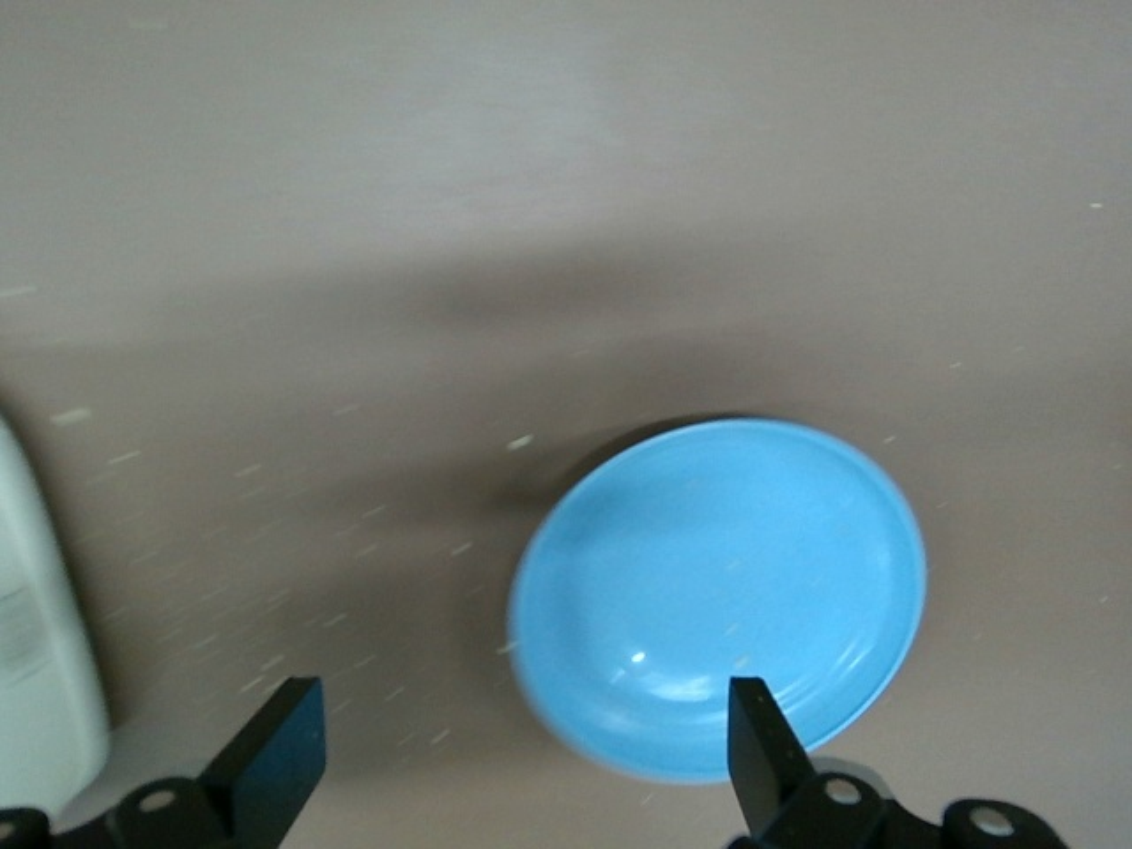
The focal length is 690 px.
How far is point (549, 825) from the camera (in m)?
0.393
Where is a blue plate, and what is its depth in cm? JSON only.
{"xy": [736, 547], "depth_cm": 33.7}
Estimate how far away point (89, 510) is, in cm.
31.3
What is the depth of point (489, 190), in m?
0.283
